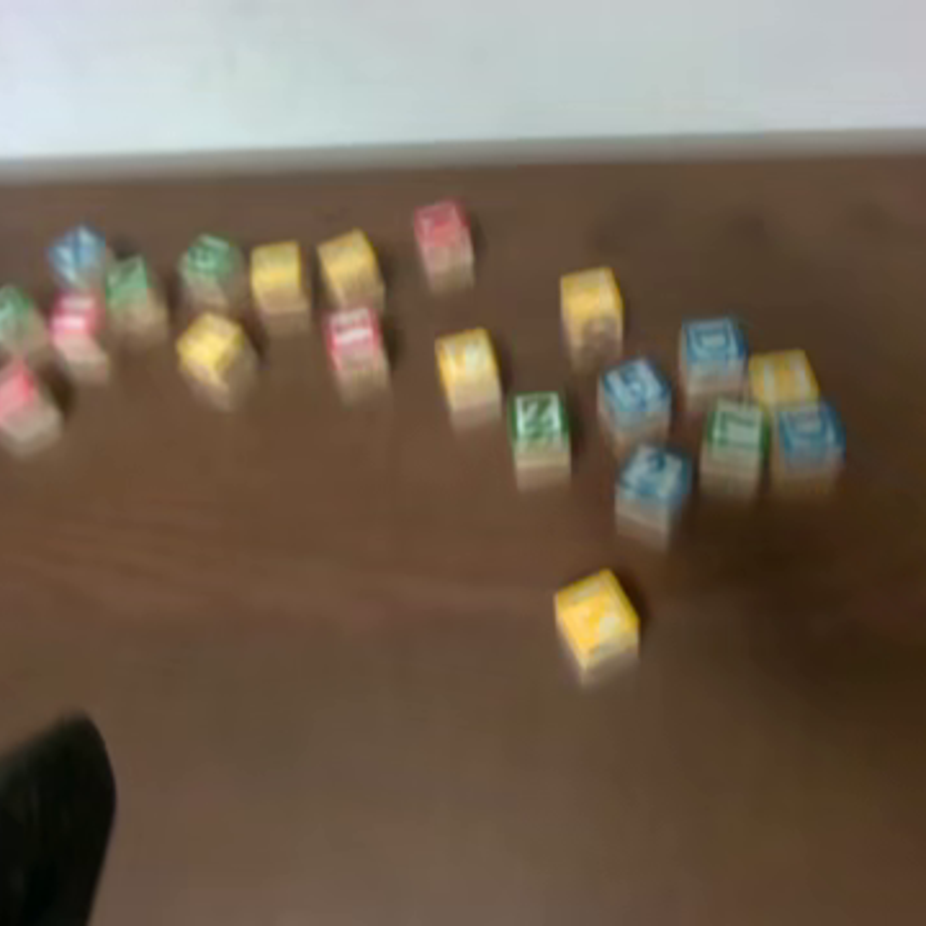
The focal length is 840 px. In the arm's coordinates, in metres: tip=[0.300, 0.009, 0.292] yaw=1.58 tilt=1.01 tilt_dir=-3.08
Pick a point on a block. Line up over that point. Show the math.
Block: pixel (600, 631)
Going straight down, the gripper lands: below the picture
Error right in the picture ≈ 0.017 m
Error up in the picture ≈ 0.119 m
Picture right, in the arm's axes = (cos(yaw), sin(yaw)) = (cos(1.58), sin(1.58)) = (-0.009, 1.000)
Picture up, in the arm's axes = (-sin(yaw), cos(yaw)) = (-1.000, -0.009)
Move = error right × picture right + error up × picture up = 0.017 × (-0.009, 1.000) + 0.119 × (-1.000, -0.009) = (-0.119, 0.016) m
New position = tip + move = (0.300, 0.009) + (-0.119, 0.016) = (0.181, 0.025) m
Length of the move = √((-0.119)² + 0.016²) = 0.120 m
Already lined up (within 0.02 m)? 0.120 ≥ 0.02, so no
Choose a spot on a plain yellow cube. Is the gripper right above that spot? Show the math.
Plain yellow cube: pixel (783, 376)
Going straight down, the gripper lands: below the picture
Error right in the picture ≈ 0.120 m
Error up in the picture ≈ 0.254 m
Picture right, in the arm's axes = (cos(yaw), sin(yaw)) = (cos(1.58), sin(1.58)) = (-0.009, 1.000)
Picture up, in the arm's axes = (-sin(yaw), cos(yaw)) = (-1.000, -0.009)
Move = error right × picture right + error up × picture up = 0.120 × (-0.009, 1.000) + 0.254 × (-1.000, -0.009) = (-0.255, 0.118) m
New position = tip + move = (0.300, 0.009) + (-0.255, 0.118) = (0.045, 0.127) m
Length of the move = √((-0.255)² + 0.118²) = 0.281 m
Lined up (within 0.02 m)? 0.281 ≥ 0.02, so no
